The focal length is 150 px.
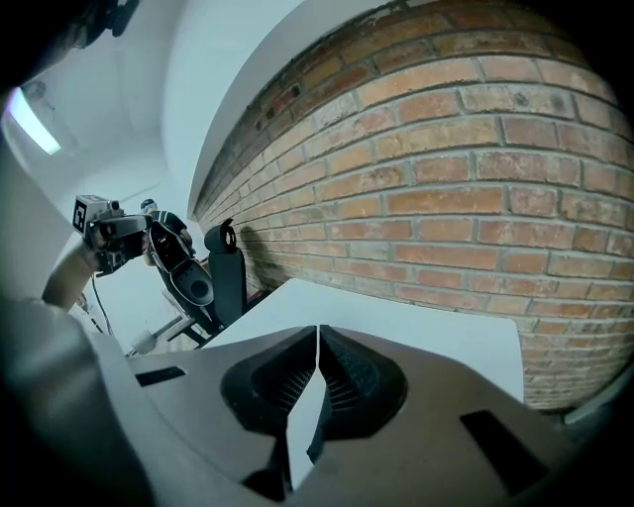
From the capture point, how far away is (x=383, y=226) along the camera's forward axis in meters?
0.33

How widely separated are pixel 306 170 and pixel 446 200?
1.142 ft

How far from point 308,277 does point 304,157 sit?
450mm

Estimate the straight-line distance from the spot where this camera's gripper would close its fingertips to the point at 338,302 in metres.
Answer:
0.39

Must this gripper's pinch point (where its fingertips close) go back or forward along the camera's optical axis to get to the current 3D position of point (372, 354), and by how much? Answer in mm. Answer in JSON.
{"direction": "back", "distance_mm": 48}

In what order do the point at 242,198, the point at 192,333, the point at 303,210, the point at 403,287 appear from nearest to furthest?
the point at 403,287 < the point at 303,210 < the point at 242,198 < the point at 192,333

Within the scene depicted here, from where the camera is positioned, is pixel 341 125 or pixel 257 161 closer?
pixel 341 125

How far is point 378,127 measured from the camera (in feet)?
0.77

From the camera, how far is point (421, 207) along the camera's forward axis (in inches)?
10.27

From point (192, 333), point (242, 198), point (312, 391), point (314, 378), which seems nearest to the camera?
point (312, 391)

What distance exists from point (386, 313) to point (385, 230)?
0.743 feet

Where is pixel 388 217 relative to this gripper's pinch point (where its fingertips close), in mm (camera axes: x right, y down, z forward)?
(168, -135, 209)

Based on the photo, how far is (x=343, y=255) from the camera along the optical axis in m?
0.45

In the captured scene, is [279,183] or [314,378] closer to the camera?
[314,378]

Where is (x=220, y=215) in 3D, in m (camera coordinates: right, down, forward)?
(-0.771, -0.304, 1.057)

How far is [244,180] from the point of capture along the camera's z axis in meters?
0.62

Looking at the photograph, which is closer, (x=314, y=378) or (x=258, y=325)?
(x=314, y=378)

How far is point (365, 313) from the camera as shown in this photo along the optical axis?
15.83 inches

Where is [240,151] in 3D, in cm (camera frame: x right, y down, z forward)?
(-33.2, -44.3, 53.3)

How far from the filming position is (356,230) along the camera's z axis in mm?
386

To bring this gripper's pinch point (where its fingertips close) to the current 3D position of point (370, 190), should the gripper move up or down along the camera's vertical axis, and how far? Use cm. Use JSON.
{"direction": "up", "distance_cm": 19.5}

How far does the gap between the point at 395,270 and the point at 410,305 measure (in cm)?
11.7

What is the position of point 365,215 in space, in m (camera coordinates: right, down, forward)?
(0.116, -0.093, 0.350)

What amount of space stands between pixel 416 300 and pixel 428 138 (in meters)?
0.38

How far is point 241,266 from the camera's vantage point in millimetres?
619

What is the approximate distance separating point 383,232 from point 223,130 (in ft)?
2.16

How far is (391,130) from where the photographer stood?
0.22 meters
